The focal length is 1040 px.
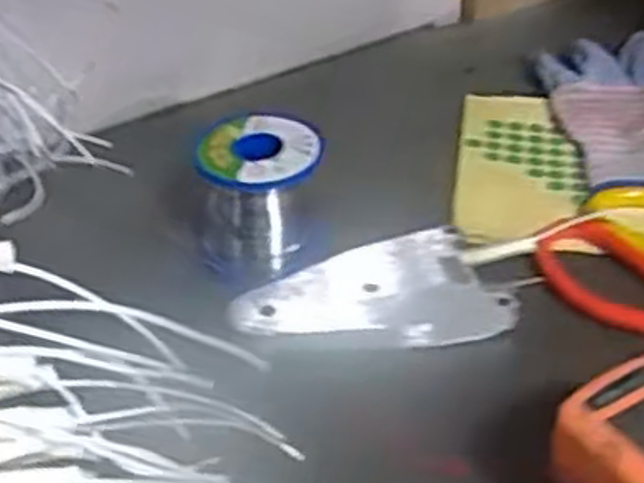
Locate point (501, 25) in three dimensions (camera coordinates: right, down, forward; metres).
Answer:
(0.129, -0.155, 0.748)

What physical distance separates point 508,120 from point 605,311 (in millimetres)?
179

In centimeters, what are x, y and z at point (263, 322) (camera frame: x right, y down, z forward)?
(-2.7, 3.8, 47.9)

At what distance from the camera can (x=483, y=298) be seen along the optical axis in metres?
0.49

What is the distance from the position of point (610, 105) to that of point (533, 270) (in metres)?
0.17

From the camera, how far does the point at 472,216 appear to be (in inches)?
22.34

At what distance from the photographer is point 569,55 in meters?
0.67

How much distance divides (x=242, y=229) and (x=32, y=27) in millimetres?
185

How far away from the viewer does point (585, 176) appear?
1.932 feet

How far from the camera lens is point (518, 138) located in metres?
0.62

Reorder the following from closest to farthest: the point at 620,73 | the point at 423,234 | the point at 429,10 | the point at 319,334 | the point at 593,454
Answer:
the point at 593,454
the point at 319,334
the point at 423,234
the point at 620,73
the point at 429,10

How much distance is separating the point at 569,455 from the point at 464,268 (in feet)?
0.55

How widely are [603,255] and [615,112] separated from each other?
0.14 metres

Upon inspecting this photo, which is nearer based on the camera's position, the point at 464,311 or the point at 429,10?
the point at 464,311

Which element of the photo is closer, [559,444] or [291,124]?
[559,444]

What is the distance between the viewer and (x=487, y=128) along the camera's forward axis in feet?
2.06

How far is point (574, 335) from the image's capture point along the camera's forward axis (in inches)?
19.12

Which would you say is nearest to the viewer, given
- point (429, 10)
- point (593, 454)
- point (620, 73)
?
point (593, 454)

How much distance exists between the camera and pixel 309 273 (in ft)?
1.63

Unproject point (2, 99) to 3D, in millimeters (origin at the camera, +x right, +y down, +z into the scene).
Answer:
(-157, -70, 501)

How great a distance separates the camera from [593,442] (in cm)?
35.3

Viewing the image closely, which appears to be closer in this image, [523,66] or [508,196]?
[508,196]

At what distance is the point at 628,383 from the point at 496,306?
0.393 feet
